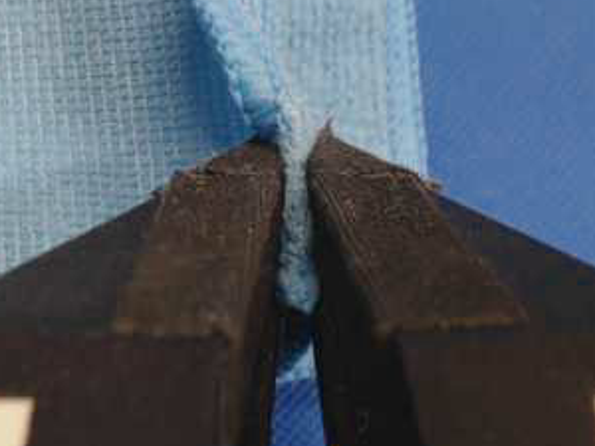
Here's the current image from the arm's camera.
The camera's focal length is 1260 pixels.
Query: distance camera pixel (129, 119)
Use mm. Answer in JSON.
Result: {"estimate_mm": 184}
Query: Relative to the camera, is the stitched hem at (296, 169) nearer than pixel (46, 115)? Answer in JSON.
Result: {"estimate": true}
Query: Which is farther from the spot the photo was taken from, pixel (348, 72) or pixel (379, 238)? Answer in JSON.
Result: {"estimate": "pixel (348, 72)"}
